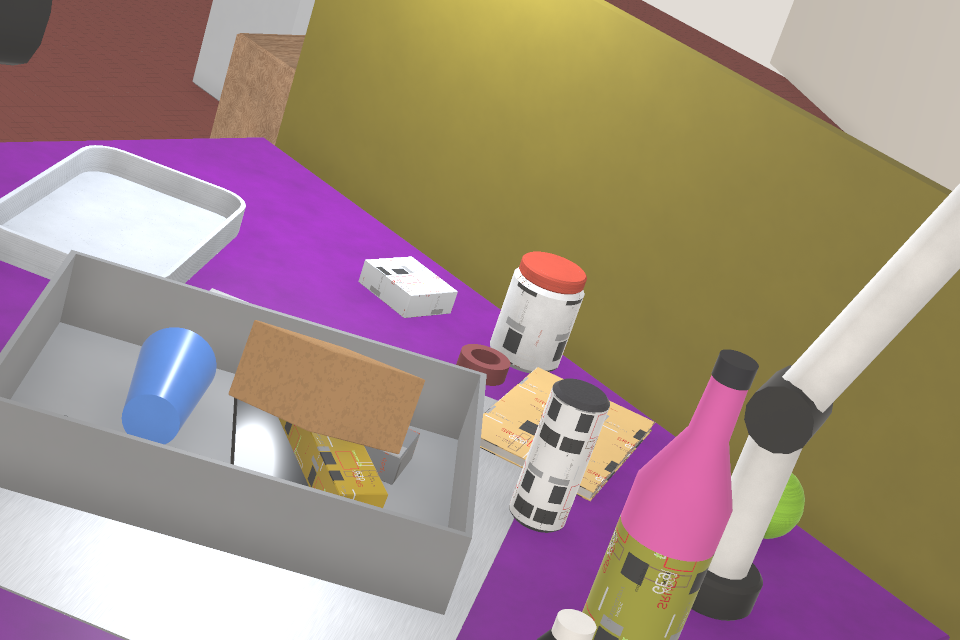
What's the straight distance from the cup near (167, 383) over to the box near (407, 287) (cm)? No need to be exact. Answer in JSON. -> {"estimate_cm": 47}
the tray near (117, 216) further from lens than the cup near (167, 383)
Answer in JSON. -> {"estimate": true}
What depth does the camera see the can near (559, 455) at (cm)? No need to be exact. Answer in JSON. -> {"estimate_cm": 155}
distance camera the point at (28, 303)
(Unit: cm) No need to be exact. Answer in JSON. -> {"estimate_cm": 169}
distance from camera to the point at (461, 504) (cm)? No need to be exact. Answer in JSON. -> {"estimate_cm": 149}
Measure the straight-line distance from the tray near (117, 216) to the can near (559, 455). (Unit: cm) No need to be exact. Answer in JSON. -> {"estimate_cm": 63}
